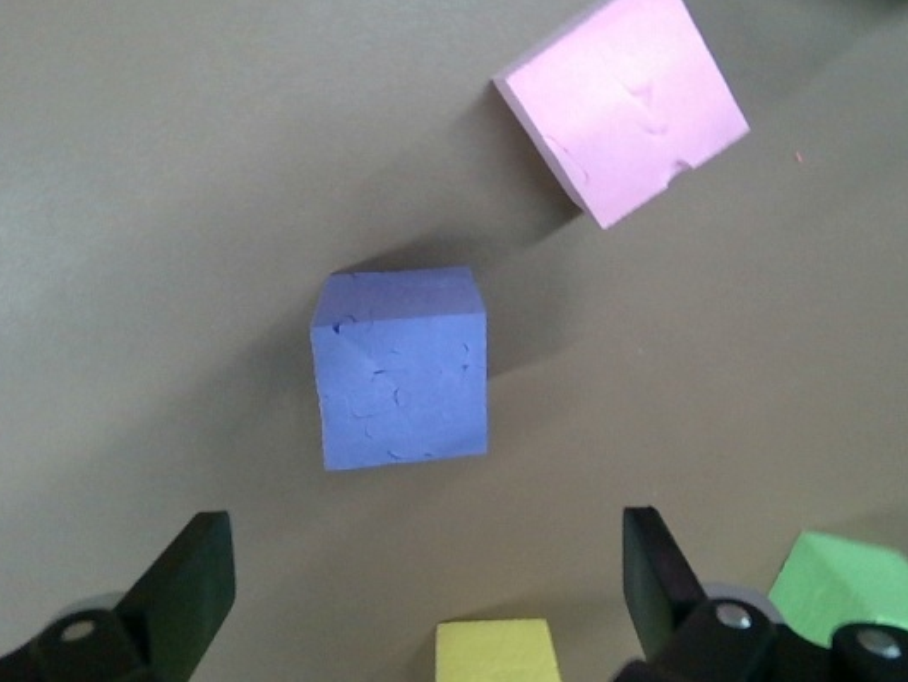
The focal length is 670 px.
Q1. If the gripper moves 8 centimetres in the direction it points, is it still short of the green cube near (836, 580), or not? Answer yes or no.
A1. yes

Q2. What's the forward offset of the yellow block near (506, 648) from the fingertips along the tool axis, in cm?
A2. 15.2

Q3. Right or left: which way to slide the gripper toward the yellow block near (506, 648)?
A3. right

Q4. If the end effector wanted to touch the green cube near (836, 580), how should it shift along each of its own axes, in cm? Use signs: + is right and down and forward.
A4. 18.9, 10.7, 14.2

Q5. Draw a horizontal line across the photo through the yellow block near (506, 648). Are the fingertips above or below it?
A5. above

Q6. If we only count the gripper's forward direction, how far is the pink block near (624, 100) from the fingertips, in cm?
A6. 6.3

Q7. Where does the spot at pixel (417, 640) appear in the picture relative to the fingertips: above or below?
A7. below

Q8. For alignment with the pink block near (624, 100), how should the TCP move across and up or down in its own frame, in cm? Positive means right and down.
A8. 6.0, -10.9

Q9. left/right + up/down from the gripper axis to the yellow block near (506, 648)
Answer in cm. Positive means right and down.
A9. 2.9, 14.8

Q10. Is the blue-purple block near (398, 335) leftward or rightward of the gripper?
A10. left

